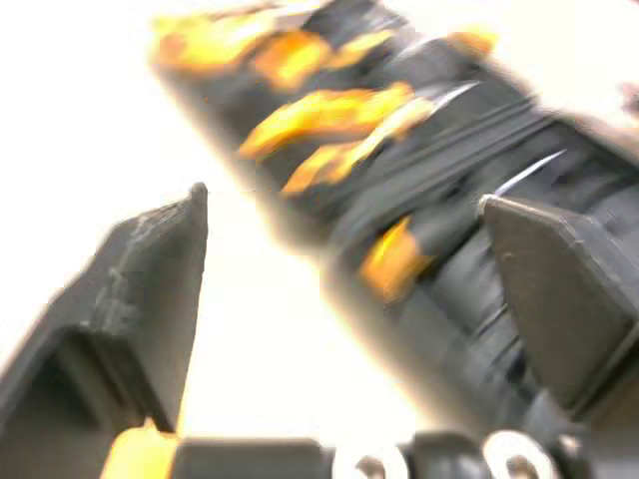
point (x=411, y=261) z-depth (centimeters) = 17.0
measured depth of point (x=502, y=208) (centimeters) = 9.1
depth to point (x=593, y=159) (centimeters) = 23.8
point (x=518, y=438) depth (from camera) (centimeters) = 5.4
closest between point (x=393, y=109) and point (x=555, y=213) = point (x=555, y=213)
depth of point (x=513, y=143) (centimeters) = 23.1
3D dist point (x=555, y=213) to point (x=513, y=143) (centimeters) = 17.7
